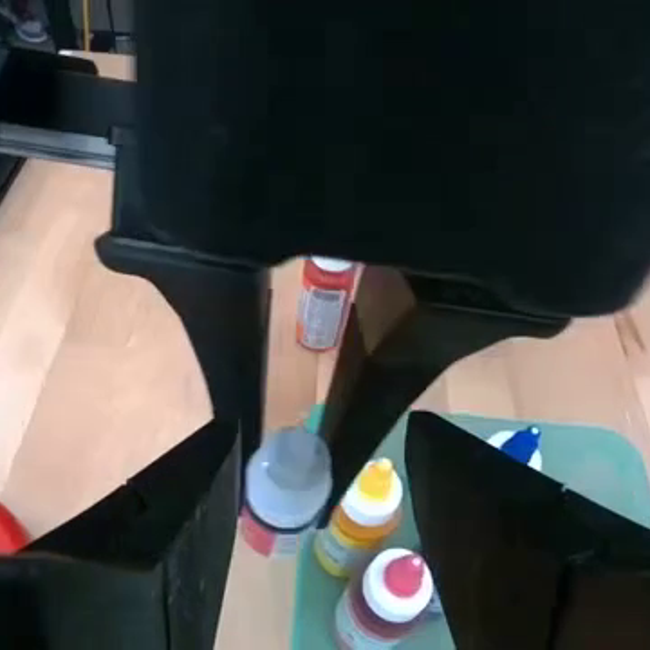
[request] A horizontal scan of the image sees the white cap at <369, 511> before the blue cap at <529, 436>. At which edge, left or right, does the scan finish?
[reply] right
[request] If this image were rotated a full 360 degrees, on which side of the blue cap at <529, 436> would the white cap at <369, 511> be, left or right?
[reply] left
